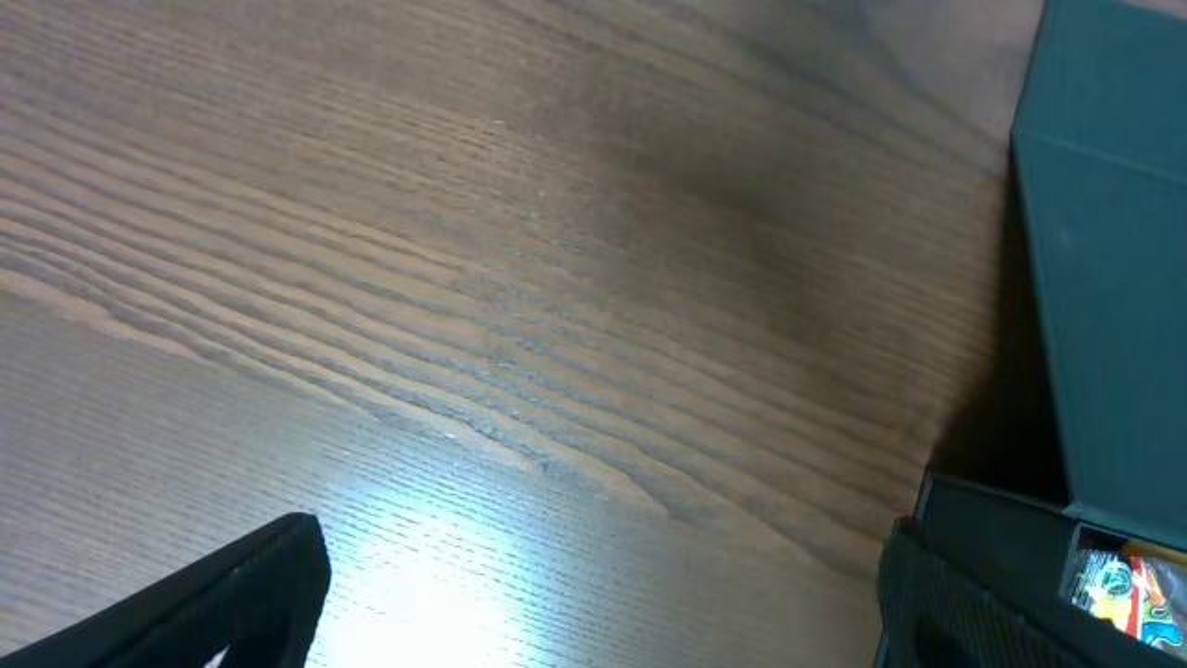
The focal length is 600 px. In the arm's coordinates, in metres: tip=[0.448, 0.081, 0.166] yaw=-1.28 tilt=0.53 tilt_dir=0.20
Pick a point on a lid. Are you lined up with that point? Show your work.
Lid: pixel (1102, 112)
Where the gripper would land: (574, 437)
Offset right in the picture ≈ 0.251 m
Offset up in the picture ≈ 0.156 m
Picture right, in the arm's axes = (cos(yaw), sin(yaw)) = (cos(-1.28), sin(-1.28)) = (0.287, -0.958)
Picture up, in the arm's axes = (-sin(yaw), cos(yaw)) = (0.958, 0.287)
Move = offset right × picture right + offset up × picture up = 0.251 × (0.287, -0.958) + 0.156 × (0.958, 0.287) = (0.221, -0.196) m
Target = tip + move = (0.448, 0.081) + (0.221, -0.196) = (0.669, -0.115) m
Distance to move = √(0.221² + (-0.196)²) = 0.295 m
Lined up (within 0.02 m)? 0.295 ≥ 0.02, so no
